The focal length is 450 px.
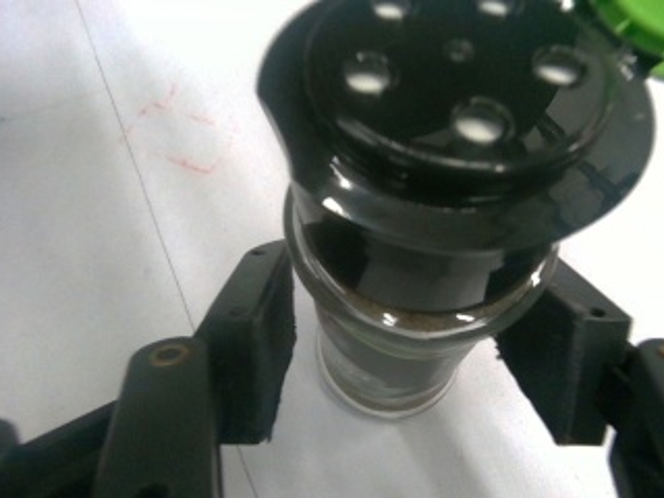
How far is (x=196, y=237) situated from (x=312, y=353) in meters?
0.058

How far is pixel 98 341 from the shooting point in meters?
0.141

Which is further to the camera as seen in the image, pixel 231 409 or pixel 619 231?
pixel 619 231

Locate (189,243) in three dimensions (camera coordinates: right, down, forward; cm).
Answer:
(-4.8, -0.2, 15.6)

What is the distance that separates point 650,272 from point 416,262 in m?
0.138

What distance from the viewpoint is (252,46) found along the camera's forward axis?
0.205 metres

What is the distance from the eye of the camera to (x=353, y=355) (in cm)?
7.6

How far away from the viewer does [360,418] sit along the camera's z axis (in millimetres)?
127

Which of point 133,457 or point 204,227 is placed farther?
point 204,227

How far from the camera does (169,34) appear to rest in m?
0.210

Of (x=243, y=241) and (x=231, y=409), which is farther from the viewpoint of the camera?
(x=243, y=241)

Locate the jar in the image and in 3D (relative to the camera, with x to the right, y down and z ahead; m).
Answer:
(413, 281), at (0.009, 0.004, 0.050)

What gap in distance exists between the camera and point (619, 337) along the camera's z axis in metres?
0.065

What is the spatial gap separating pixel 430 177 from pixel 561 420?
0.179 ft

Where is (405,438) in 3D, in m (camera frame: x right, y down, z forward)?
(0.021, 0.053, 0.124)

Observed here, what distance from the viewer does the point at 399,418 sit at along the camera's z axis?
0.126 m

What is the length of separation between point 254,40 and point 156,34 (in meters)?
0.046

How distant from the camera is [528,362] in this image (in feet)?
0.264
